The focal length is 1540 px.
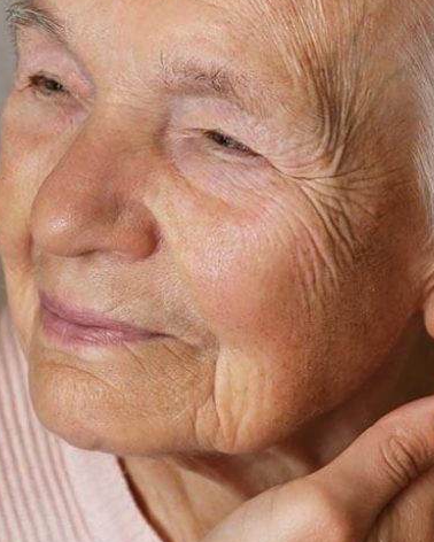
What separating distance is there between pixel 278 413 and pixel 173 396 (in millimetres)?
76

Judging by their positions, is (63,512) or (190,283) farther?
(63,512)

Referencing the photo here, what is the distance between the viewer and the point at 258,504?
0.99 metres

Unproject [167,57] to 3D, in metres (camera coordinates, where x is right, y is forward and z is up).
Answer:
(-0.03, 1.05, 0.15)

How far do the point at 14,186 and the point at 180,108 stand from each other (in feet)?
0.54

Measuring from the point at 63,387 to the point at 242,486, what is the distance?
0.21 m

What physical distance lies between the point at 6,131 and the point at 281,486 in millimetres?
366

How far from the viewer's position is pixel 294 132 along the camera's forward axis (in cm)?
106

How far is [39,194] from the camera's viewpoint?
3.55 ft

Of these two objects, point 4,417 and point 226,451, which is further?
point 4,417

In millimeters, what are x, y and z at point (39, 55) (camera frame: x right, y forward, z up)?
(-131, 1128, 159)

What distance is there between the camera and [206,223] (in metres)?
1.07

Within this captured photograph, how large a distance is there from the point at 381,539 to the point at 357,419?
252 millimetres

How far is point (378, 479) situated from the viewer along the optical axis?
3.26ft

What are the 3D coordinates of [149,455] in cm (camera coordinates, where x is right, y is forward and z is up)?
(-5, 113, -14)

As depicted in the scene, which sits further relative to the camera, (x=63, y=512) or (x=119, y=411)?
(x=63, y=512)

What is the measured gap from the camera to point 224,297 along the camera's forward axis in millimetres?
1062

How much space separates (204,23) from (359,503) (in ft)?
1.11

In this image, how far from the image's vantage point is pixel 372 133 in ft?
3.57

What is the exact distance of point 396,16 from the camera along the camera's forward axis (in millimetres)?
1065

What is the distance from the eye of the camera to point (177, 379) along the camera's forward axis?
109 cm
